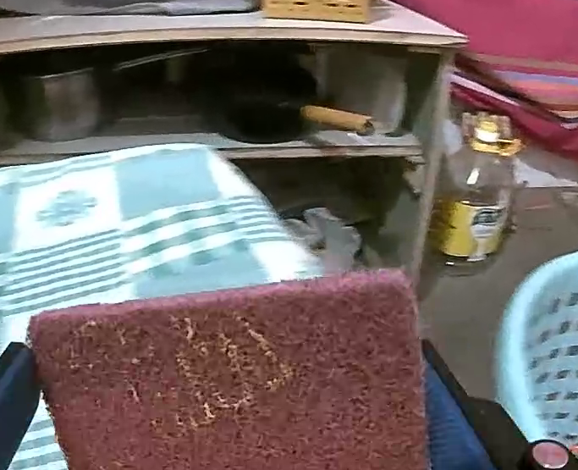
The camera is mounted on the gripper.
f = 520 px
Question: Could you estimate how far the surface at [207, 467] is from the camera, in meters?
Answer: Approximately 0.099 m.

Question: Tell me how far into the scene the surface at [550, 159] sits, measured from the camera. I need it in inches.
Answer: Approximately 56.2 in.

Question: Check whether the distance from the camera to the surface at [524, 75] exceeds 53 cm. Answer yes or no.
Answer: Yes.

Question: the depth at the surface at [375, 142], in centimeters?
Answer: Approximately 83.7 cm.

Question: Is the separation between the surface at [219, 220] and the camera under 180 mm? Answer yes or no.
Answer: No.

